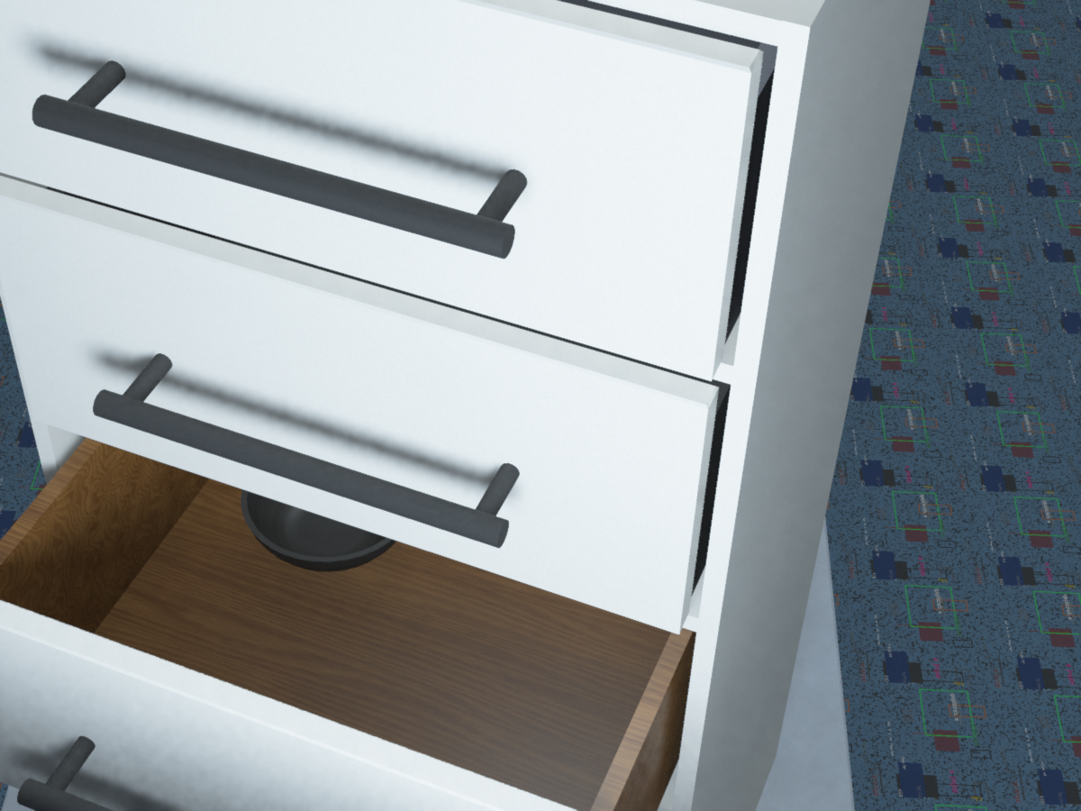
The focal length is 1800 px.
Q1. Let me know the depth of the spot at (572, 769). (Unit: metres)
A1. 0.814

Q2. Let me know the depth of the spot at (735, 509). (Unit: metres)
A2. 0.658

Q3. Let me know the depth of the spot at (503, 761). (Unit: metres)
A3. 0.816

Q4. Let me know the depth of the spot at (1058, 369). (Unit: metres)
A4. 2.707

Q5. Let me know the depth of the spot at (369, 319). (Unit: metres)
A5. 0.649

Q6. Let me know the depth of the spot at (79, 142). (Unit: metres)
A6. 0.647

